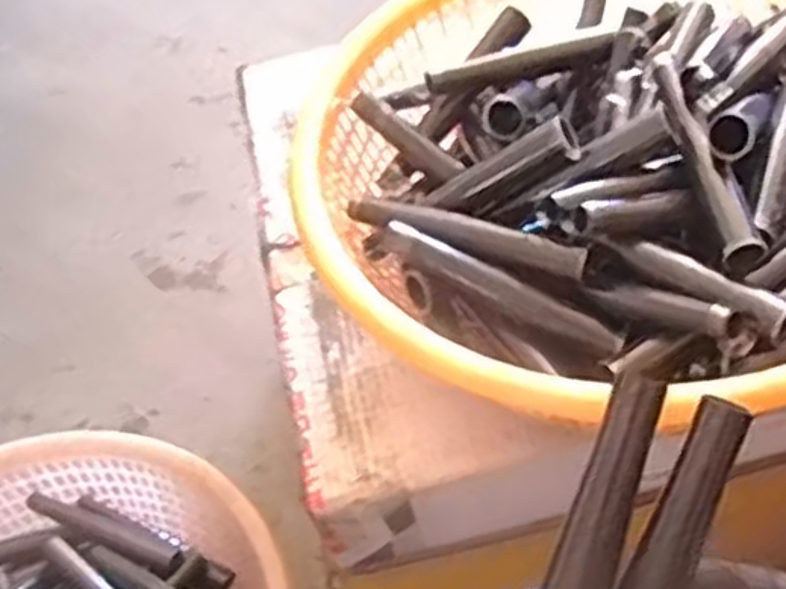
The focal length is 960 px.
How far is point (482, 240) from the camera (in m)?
0.556
